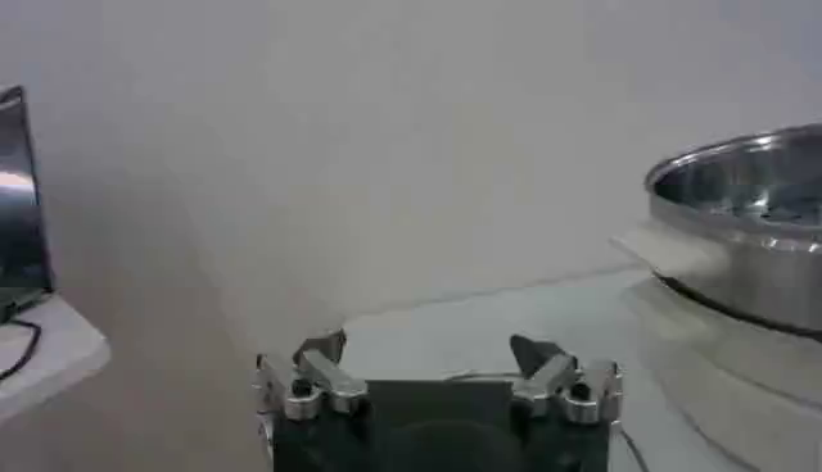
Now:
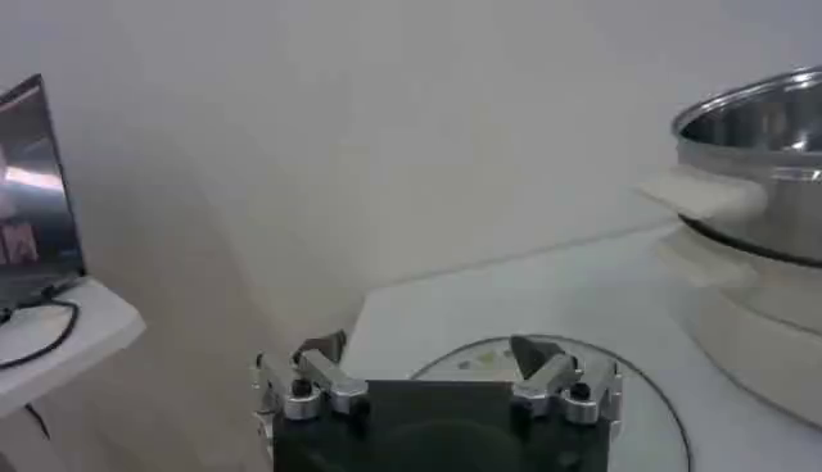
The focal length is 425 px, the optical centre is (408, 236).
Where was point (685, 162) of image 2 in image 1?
[655, 216]
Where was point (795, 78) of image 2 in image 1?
[757, 141]
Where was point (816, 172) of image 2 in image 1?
[773, 240]
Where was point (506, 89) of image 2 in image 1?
[490, 128]
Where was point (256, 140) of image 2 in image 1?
[240, 162]
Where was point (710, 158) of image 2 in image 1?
[679, 216]
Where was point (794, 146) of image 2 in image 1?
[757, 204]
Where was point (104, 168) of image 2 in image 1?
[82, 181]
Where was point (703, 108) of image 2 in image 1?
[674, 163]
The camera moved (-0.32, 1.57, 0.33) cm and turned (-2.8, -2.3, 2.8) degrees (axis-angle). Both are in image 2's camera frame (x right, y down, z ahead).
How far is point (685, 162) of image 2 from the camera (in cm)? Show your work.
Same point in image 1: (655, 216)
Lens distortion: small
With the camera's turn undone = (655, 216) rotated by (2.8, 2.3, -2.8) degrees = (678, 182)
Parallax in y = 182 - 162 = 20 px
Pixels from centre = 182 - 236 = -54 px
Depth = (focal length * move down - pixels from centre * move ahead) / parallax = (425 * 1.57 - (-54) * 0.33) / 20 = (667.25 - (-17.82)) / 20 = 685.07 / 20 = 34.3 cm
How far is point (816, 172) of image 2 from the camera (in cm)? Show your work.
Same point in image 1: (773, 240)
Lens distortion: small
With the camera's turn undone = (773, 240) rotated by (2.8, 2.3, -2.8) degrees = (804, 200)
Parallax in y = 200 - 172 = 28 px
Pixels from centre = 200 - 236 = -36 px
Depth = (focal length * move down - pixels from centre * move ahead) / parallax = (425 * 1.57 - (-36) * 0.33) / 28 = (667.25 - (-11.88)) / 28 = 679.13 / 28 = 24.3 cm
